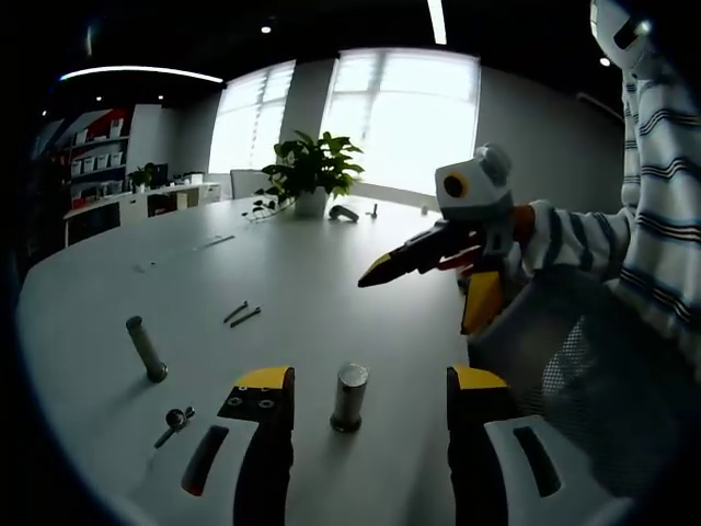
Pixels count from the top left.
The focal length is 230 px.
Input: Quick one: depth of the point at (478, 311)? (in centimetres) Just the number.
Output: 13.3
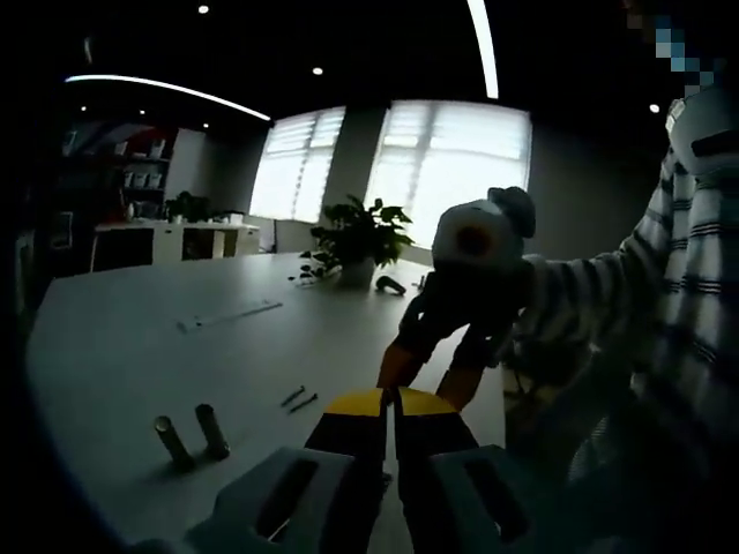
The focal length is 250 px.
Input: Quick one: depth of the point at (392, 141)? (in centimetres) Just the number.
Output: 261.9
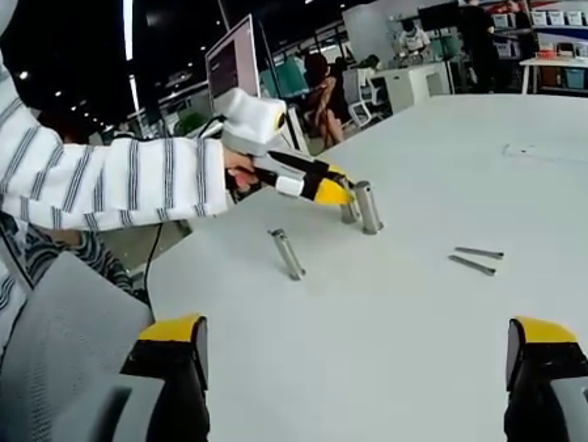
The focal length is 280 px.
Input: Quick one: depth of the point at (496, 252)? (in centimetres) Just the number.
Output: 21.7
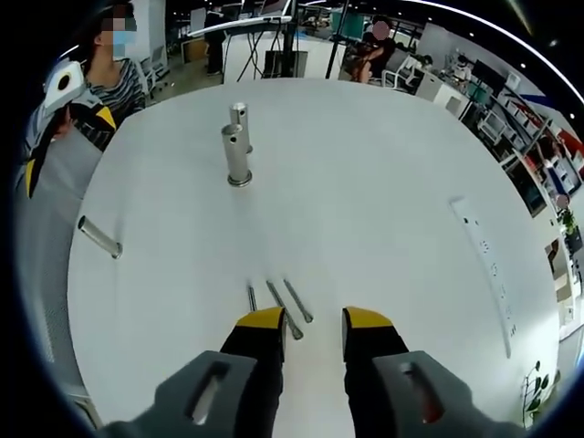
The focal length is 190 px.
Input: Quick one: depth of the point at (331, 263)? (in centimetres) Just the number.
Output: 16.3
